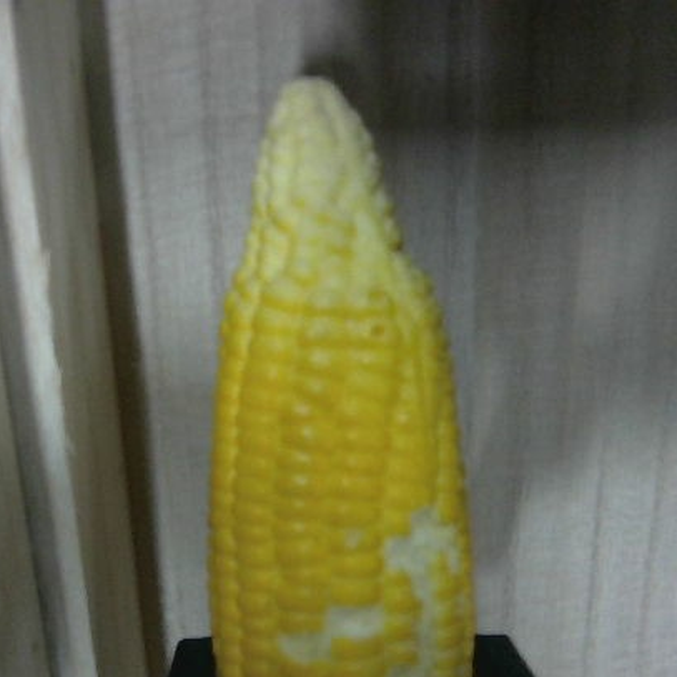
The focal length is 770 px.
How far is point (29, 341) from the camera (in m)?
0.156
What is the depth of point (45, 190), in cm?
15.3
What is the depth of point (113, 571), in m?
0.188
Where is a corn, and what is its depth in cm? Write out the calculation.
Pixel: (341, 602)
Endpoints: (215, 440), (456, 438)
Size in the image = √((456 − 215)² + (440 − 438)²) = 241 px
Real size ≈ 4.1 cm
Depth = focal length × real size ÷ size in the image = 770 × 4.1 ÷ 241 = 13.1 cm
